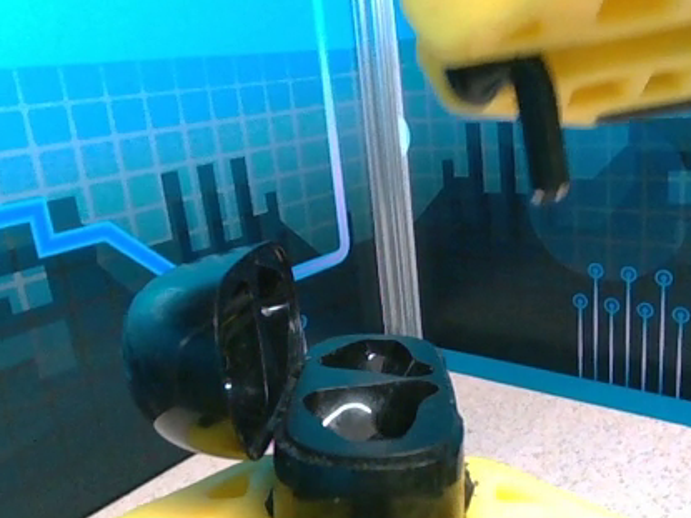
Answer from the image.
What is the direct line distance between the black earbud at pixel 541,144 and the lid at pixel 217,347? A rough figure will do. Answer in a sentence.
The straight-line distance between the black earbud at pixel 541,144 and the lid at pixel 217,347 is 6 cm.
What distance is the black charging case at pixel 363,505 from the camera at? A rough figure will do. Answer in a sentence.
The camera sees the black charging case at pixel 363,505 at a depth of 6 cm.
What's the distance to the black earbud at pixel 541,144 from the camera position? A rough figure will do. Answer in a sentence.
In this image, the depth of the black earbud at pixel 541,144 is roughly 10 cm.
what is distance of the lid at pixel 217,347 to the camera
A rough figure will do. Answer in a sentence.
The lid at pixel 217,347 is at a depth of 7 cm.
